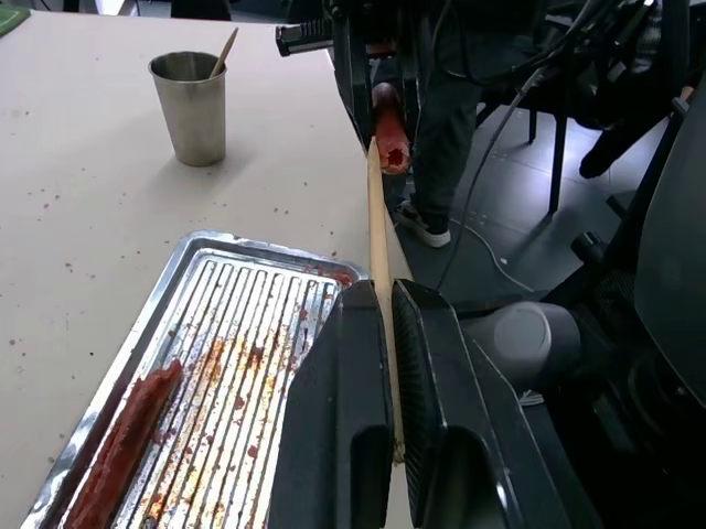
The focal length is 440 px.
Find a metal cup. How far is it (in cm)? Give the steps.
Pixel: (199, 107)
Endpoints: (182, 52), (215, 161)
Size in the image = √((215 − 182)² + (161 − 52)²) = 114 px
Actual size ≈ 9.7 cm
Distance = focal length × actual size ÷ size in the image = 440 × 9.7 ÷ 114 = 37.4 cm
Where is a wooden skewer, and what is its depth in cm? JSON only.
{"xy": [376, 220], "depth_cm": 12.9}
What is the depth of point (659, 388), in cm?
35.6
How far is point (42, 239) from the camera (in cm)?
32.2
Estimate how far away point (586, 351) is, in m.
0.42
